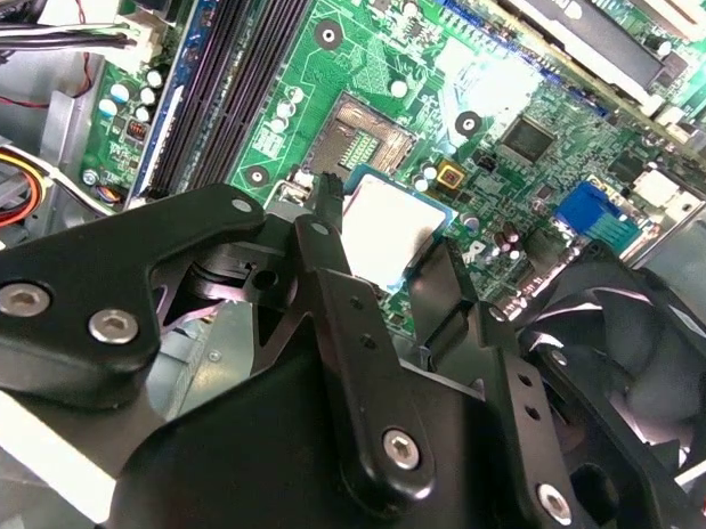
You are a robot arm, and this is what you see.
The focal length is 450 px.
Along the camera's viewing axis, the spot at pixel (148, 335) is 2.6 in out.
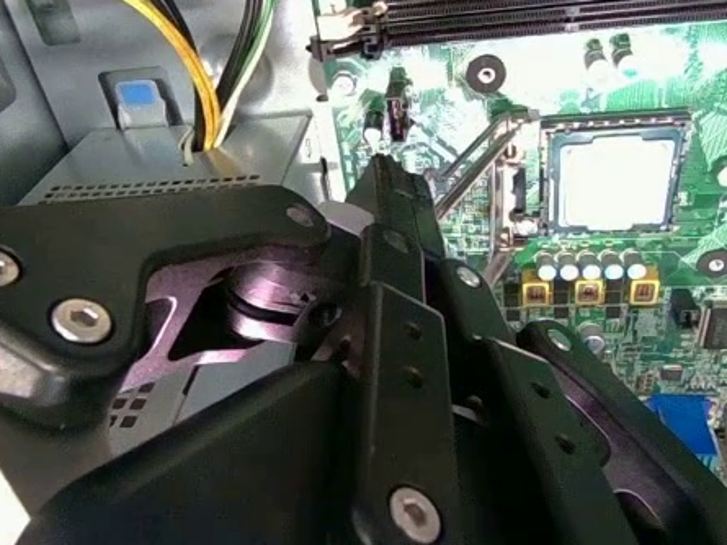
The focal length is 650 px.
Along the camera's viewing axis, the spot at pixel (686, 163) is 8.0 in out.
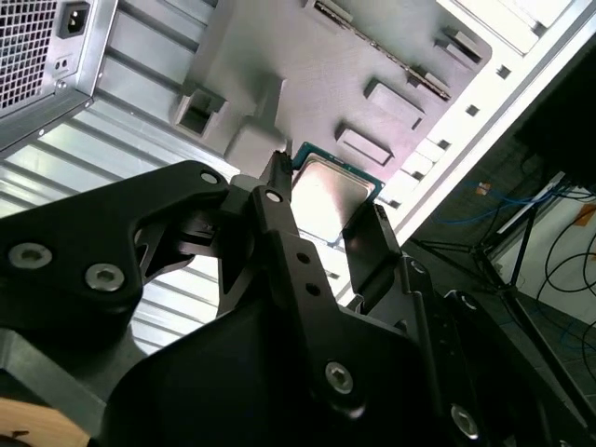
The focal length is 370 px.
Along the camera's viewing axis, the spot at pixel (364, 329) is 3.4 in out.
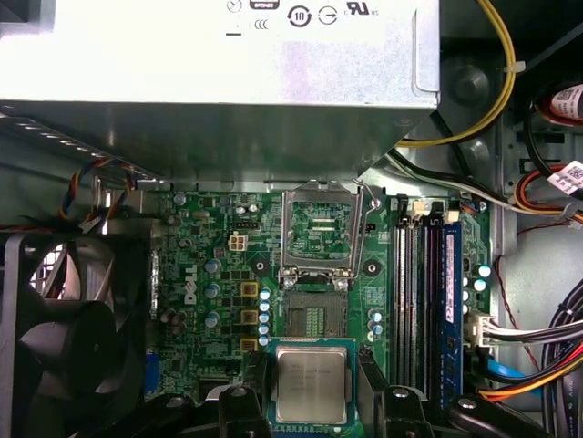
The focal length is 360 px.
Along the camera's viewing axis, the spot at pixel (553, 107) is 7.7 in out.
